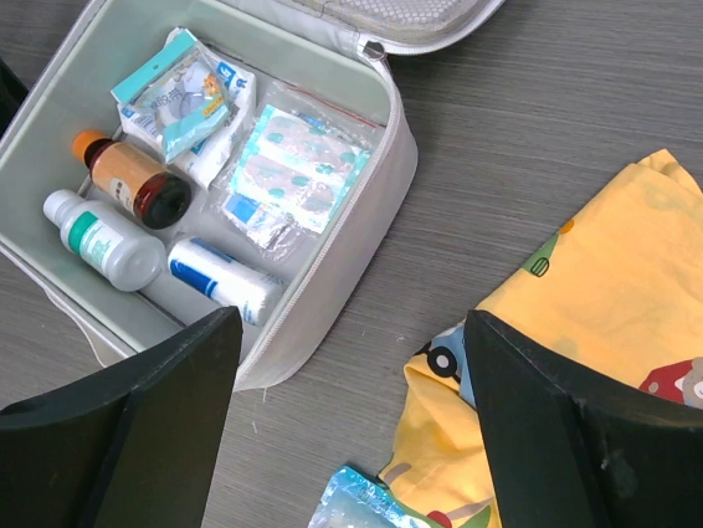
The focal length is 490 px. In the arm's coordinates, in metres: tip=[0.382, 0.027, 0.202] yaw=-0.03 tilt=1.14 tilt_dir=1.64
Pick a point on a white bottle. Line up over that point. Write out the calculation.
White bottle: at (129, 256)
Where the gripper would land: (412, 354)
Gap right in the image: about -0.197 m
Gap up in the image: about 0.070 m
Image right, in the arm's axes = (cos(yaw), sin(yaw)) = (cos(-0.03), sin(-0.03)) = (1.000, -0.030)
Image up, in the arm's axes = (-sin(yaw), cos(yaw)) = (0.030, 1.000)
Move = gap right * image right + gap up * image up = -0.197 * (1.000, -0.030) + 0.070 * (0.030, 1.000) = (-0.195, 0.076) m
New position = tip + move = (0.382, 0.027) + (-0.195, 0.076) = (0.187, 0.103) m
Distance to move = sqrt((-0.195)^2 + 0.076^2) = 0.209 m
Already lined up (within 0.02 m)? 0.209 >= 0.02, so no
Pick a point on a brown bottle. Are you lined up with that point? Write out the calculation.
Brown bottle: at (150, 193)
Where the gripper would land: (412, 354)
Gap right in the image: about -0.181 m
Gap up in the image: about 0.115 m
Image right, in the arm's axes = (cos(yaw), sin(yaw)) = (cos(-0.03), sin(-0.03)) = (1.000, -0.030)
Image up, in the arm's axes = (-sin(yaw), cos(yaw)) = (0.030, 1.000)
Move = gap right * image right + gap up * image up = -0.181 * (1.000, -0.030) + 0.115 * (0.030, 1.000) = (-0.178, 0.120) m
New position = tip + move = (0.382, 0.027) + (-0.178, 0.120) = (0.204, 0.147) m
Distance to move = sqrt((-0.178)^2 + 0.120^2) = 0.215 m
Lined up (within 0.02 m)? 0.215 >= 0.02, so no
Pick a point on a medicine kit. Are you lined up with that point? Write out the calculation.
Medicine kit: at (245, 62)
Where the gripper would land: (412, 354)
Gap right in the image: about -0.130 m
Gap up in the image: about 0.237 m
Image right, in the arm's axes = (cos(yaw), sin(yaw)) = (cos(-0.03), sin(-0.03)) = (1.000, -0.030)
Image up, in the arm's axes = (-sin(yaw), cos(yaw)) = (0.030, 1.000)
Move = gap right * image right + gap up * image up = -0.130 * (1.000, -0.030) + 0.237 * (0.030, 1.000) = (-0.123, 0.241) m
New position = tip + move = (0.382, 0.027) + (-0.123, 0.241) = (0.259, 0.268) m
Distance to move = sqrt((-0.123)^2 + 0.241^2) = 0.271 m
Lined up (within 0.02 m)? 0.271 >= 0.02, so no
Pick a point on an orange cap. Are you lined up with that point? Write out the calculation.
Orange cap: at (87, 137)
Where the gripper would land: (412, 354)
Gap right in the image: about -0.250 m
Gap up in the image: about 0.172 m
Image right, in the arm's axes = (cos(yaw), sin(yaw)) = (cos(-0.03), sin(-0.03)) = (1.000, -0.030)
Image up, in the arm's axes = (-sin(yaw), cos(yaw)) = (0.030, 1.000)
Move = gap right * image right + gap up * image up = -0.250 * (1.000, -0.030) + 0.172 * (0.030, 1.000) = (-0.245, 0.179) m
New position = tip + move = (0.382, 0.027) + (-0.245, 0.179) = (0.137, 0.206) m
Distance to move = sqrt((-0.245)^2 + 0.179^2) = 0.303 m
Lined up (within 0.02 m)? 0.303 >= 0.02, so no
